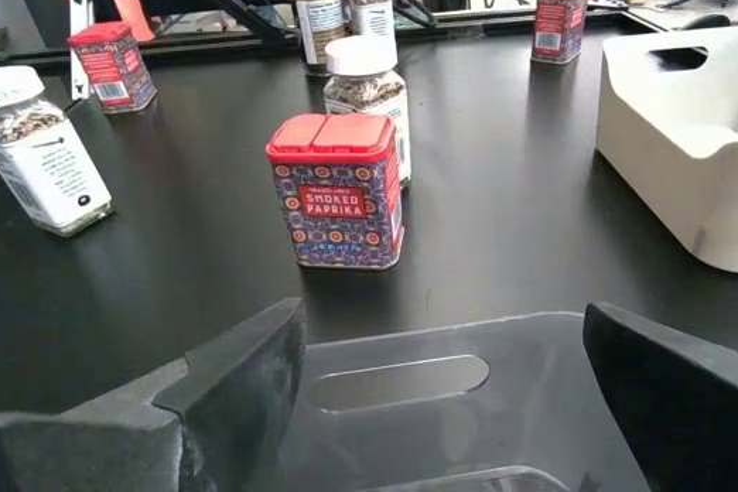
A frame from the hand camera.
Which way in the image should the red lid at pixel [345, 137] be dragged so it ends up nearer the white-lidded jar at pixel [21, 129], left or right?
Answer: left
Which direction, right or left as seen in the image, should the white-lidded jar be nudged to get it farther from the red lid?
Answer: left
